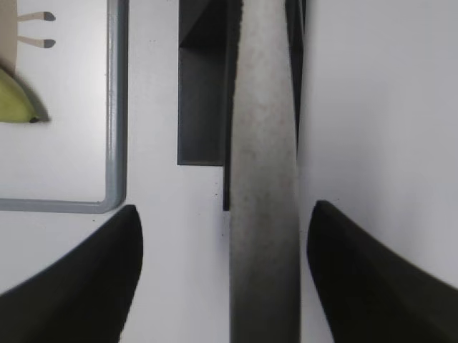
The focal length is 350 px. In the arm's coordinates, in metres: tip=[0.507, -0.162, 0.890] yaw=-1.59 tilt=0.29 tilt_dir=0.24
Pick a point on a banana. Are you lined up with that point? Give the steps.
Banana: at (16, 107)
Going straight down, the gripper lands at: (227, 231)
Offset right in the image ~ -0.124 m
Offset up in the image ~ 0.042 m
Image right, in the arm's axes = (cos(yaw), sin(yaw)) = (cos(-1.59), sin(-1.59)) = (-0.019, -1.000)
Image up, in the arm's axes = (-sin(yaw), cos(yaw)) = (1.000, -0.019)
Move = offset right * image right + offset up * image up = -0.124 * (-0.019, -1.000) + 0.042 * (1.000, -0.019) = (0.044, 0.123) m
New position = tip + move = (0.507, -0.162) + (0.044, 0.123) = (0.551, -0.039) m
Distance to move = sqrt(0.044**2 + 0.123**2) = 0.131 m
Lined up (within 0.02 m)? 0.131 >= 0.02, so no
